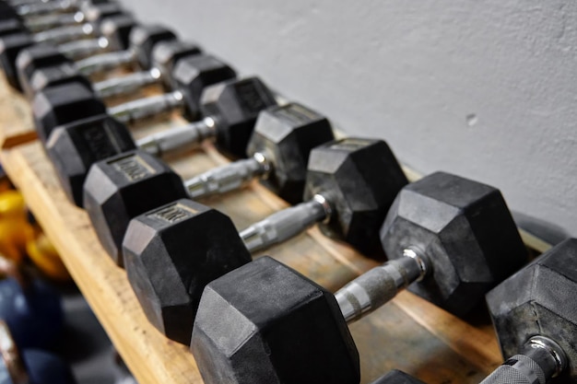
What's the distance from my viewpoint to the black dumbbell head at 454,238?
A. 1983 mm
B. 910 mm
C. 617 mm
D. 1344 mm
B
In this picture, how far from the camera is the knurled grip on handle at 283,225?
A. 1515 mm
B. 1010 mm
B
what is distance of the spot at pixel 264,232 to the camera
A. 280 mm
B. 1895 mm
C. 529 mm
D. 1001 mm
D
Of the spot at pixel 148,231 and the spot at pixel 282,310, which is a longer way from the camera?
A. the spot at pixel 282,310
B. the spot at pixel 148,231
B
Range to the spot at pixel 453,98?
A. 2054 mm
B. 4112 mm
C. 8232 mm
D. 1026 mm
D
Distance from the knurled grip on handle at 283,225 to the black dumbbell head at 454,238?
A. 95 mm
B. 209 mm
B
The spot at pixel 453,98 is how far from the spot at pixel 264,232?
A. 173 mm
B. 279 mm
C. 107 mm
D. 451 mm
B
